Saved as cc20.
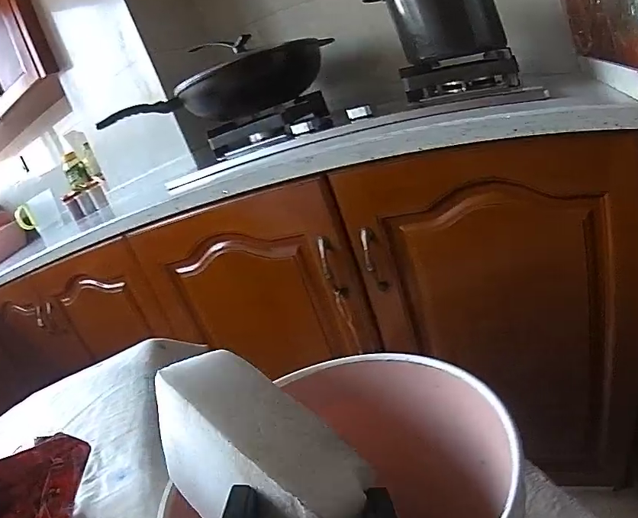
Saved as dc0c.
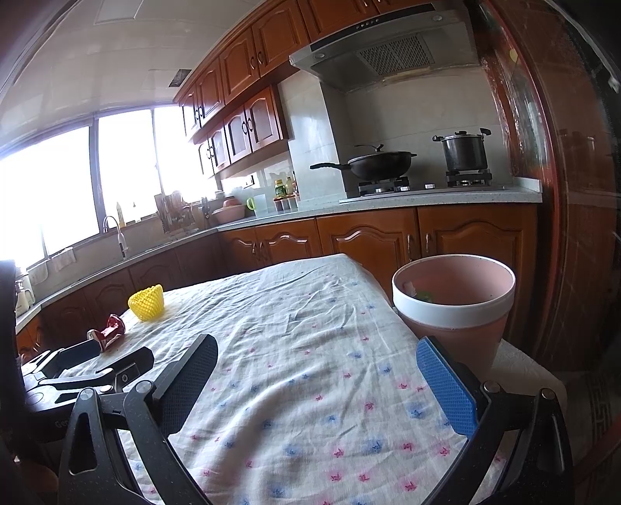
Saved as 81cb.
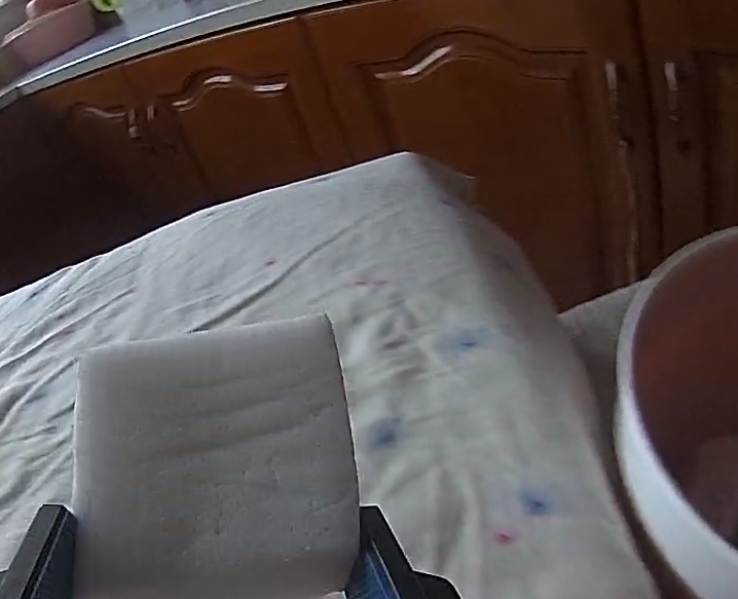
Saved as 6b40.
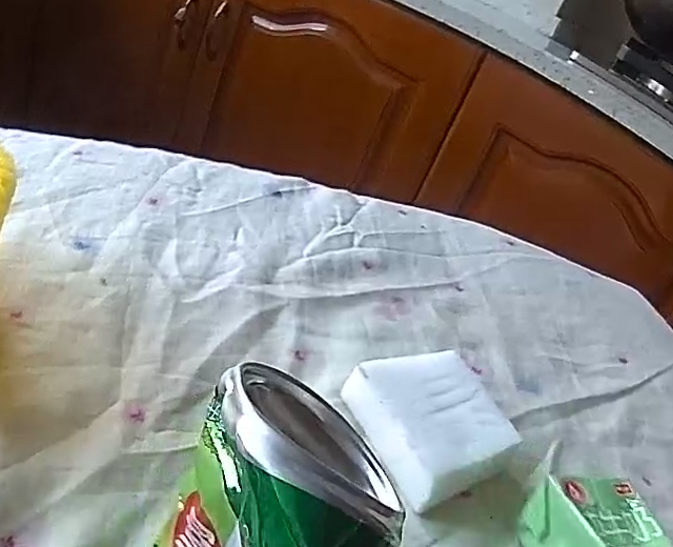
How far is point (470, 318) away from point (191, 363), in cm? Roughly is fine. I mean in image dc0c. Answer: 28
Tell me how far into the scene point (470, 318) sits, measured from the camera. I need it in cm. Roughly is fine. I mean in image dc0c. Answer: 23
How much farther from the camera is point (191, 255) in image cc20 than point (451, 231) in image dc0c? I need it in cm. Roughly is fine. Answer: 14
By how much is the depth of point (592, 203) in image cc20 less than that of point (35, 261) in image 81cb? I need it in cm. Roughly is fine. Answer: 85
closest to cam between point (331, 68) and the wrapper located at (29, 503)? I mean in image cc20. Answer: wrapper located at (29, 503)
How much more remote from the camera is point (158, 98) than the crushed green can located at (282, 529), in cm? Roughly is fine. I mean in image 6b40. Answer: 102
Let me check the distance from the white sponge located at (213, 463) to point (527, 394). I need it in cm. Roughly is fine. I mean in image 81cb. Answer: 18
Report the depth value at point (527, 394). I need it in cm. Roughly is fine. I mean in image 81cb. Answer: 26
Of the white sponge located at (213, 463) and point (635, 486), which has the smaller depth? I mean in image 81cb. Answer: white sponge located at (213, 463)
